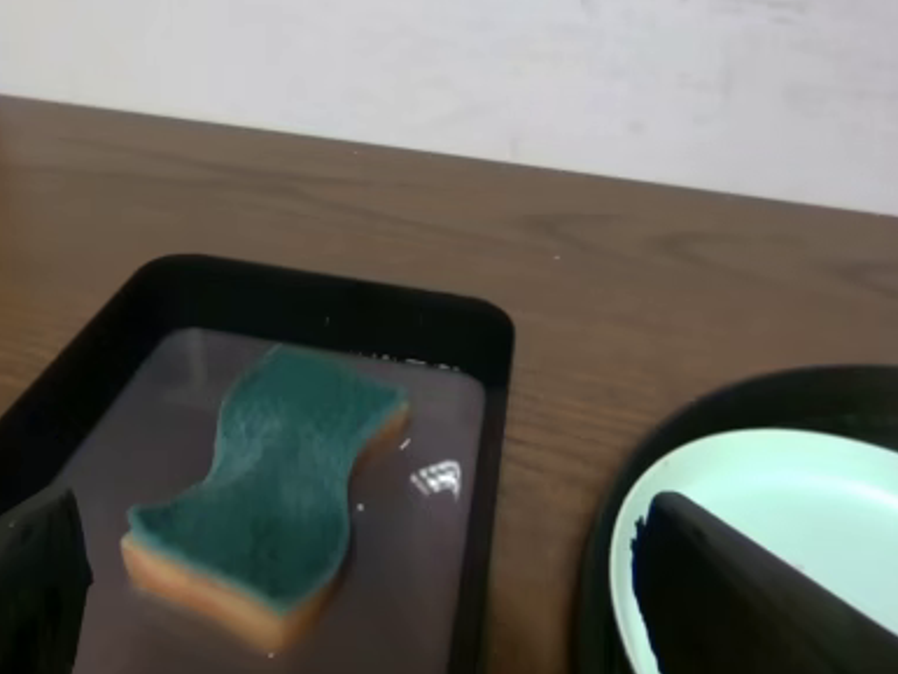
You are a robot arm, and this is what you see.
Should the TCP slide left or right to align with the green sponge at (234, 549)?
left
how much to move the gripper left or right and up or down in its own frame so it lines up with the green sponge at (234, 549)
4.2cm left, 12.4cm down
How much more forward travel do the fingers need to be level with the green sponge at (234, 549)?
11.3cm
